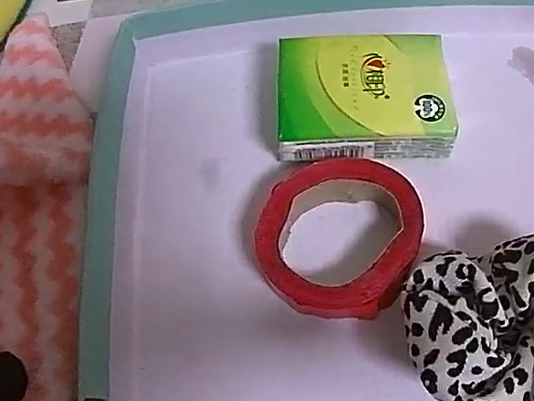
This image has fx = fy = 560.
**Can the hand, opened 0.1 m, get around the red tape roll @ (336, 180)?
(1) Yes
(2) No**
(1) Yes

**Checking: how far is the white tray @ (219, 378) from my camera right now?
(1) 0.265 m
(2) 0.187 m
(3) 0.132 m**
(2) 0.187 m

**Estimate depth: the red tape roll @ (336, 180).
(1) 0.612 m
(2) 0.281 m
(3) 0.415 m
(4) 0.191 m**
(4) 0.191 m

